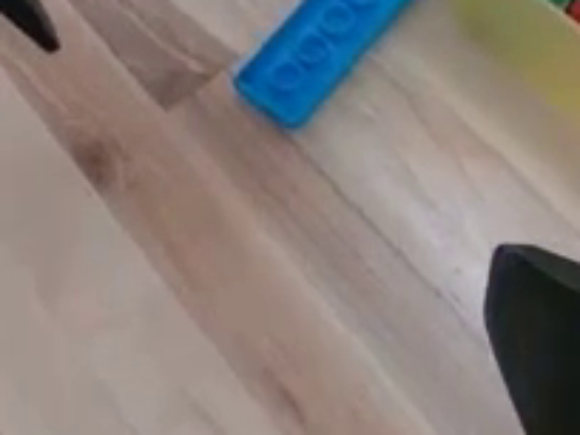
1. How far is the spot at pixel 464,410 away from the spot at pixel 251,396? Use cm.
roughly 7.4 centimeters
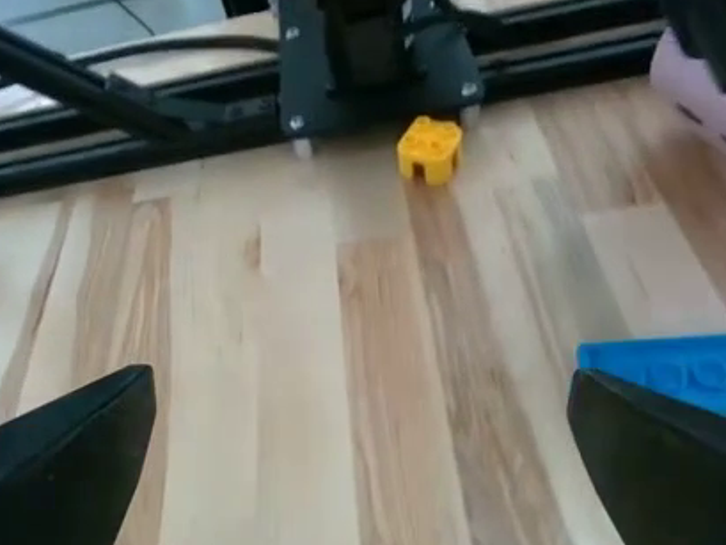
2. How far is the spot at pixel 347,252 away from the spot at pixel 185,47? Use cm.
roughly 27.3 centimeters
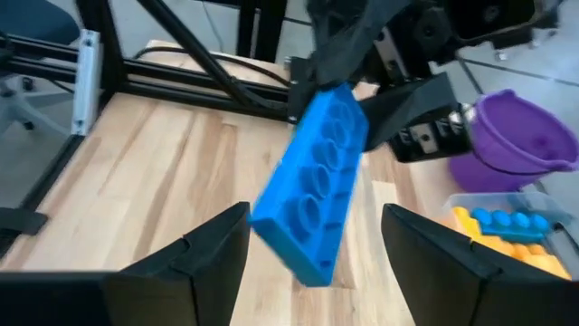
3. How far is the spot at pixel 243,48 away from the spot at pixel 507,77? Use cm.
roughly 280.6 centimeters
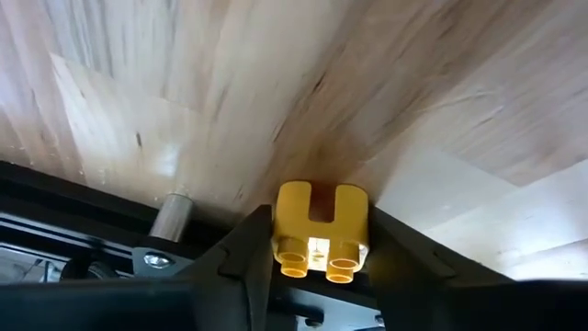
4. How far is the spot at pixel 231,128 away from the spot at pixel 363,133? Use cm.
roughly 3.6 centimeters
